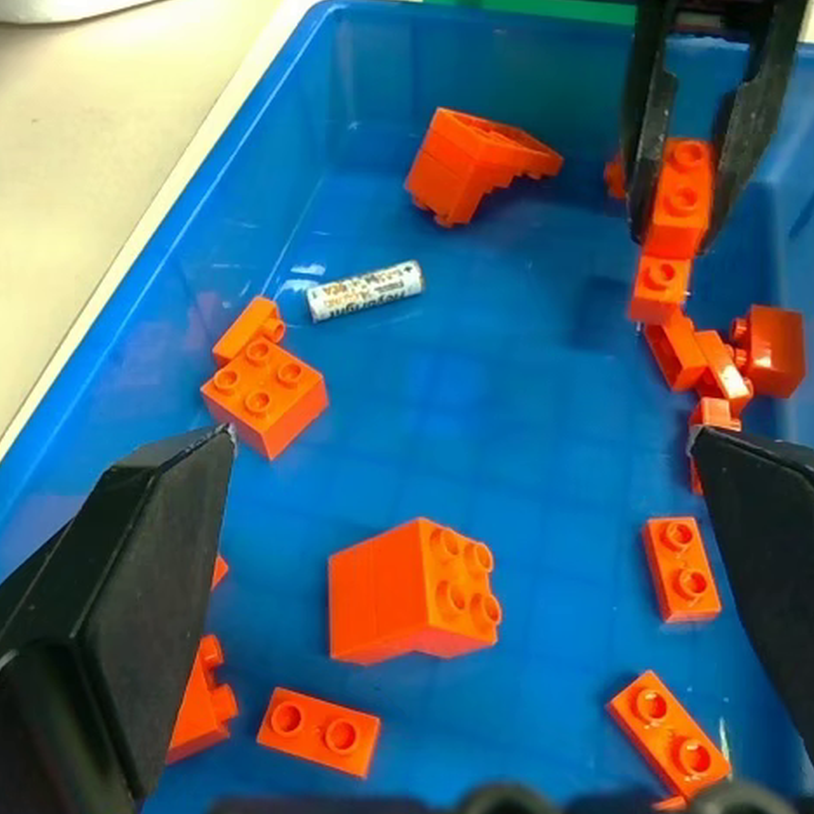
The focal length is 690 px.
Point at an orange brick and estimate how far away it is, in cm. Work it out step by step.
Position in the image: (322, 733)
Edge pixels: (267, 713), (372, 748)
Span in the image = sqrt((372 - 267)^2 + (748 - 713)^2) = 111 px
True span: about 2.9 cm
Distance from the camera = focal length * true span / span in the image = 690 * 2.9 / 111 = 18.0 cm
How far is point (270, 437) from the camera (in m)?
0.23
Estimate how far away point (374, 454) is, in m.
0.23
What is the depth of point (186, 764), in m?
0.18
